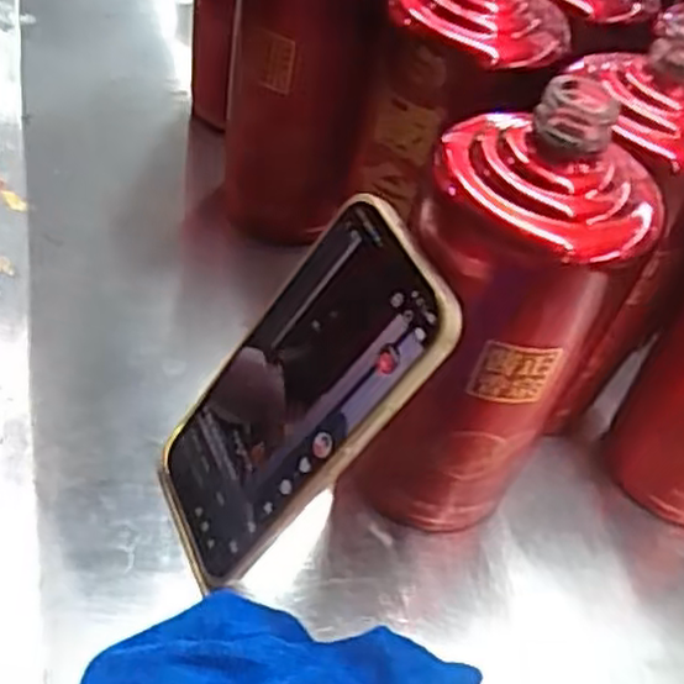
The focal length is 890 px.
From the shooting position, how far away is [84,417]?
16.36 inches

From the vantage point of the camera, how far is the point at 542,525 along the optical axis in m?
0.43

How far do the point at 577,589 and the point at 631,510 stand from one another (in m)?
0.06

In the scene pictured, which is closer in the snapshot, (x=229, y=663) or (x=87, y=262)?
(x=229, y=663)

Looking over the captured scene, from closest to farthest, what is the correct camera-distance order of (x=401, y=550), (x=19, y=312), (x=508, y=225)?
(x=508, y=225)
(x=401, y=550)
(x=19, y=312)

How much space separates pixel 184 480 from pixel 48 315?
135 mm

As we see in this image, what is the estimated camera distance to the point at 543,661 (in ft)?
1.22

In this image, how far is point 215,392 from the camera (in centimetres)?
38.2

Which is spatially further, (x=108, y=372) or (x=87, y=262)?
(x=87, y=262)

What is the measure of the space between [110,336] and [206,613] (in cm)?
17.3

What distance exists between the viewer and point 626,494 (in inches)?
17.70

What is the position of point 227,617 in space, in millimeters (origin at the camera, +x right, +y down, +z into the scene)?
(-44, 107, 338)

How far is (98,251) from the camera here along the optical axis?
497 millimetres

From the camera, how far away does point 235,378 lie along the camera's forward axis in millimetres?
375

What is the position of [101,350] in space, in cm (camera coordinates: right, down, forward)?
(-12.2, 0.5, 44.7)

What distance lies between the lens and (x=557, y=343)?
1.051ft

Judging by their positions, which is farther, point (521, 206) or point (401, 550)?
point (401, 550)

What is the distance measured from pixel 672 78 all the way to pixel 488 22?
3.21 inches

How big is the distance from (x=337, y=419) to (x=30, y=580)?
0.15 meters

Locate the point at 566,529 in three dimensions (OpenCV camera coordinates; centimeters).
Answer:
(10.7, 9.0, 42.8)

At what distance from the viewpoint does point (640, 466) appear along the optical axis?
1.447 feet

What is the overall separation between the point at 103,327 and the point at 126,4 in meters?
1.01

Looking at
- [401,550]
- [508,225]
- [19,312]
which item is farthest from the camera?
[19,312]
